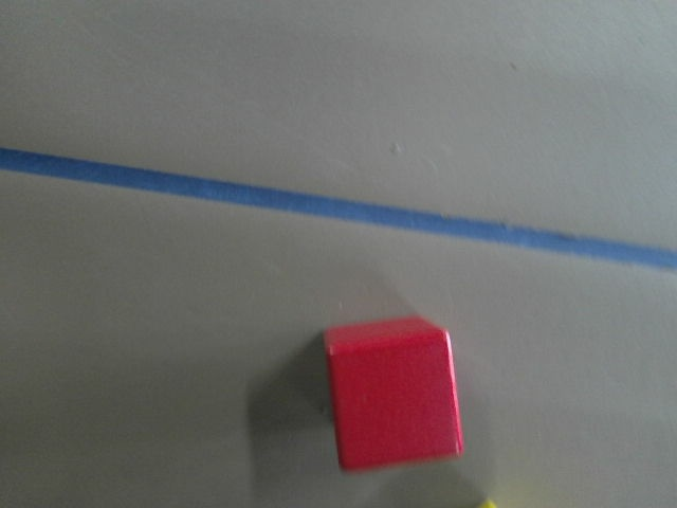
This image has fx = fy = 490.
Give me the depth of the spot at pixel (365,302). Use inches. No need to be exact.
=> 10 in
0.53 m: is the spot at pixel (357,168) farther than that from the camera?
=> no
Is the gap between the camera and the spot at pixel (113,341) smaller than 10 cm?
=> no
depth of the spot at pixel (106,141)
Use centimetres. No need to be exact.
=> 24 cm
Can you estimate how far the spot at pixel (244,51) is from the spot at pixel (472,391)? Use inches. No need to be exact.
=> 8 in
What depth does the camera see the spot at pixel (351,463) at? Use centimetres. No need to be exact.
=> 19 cm
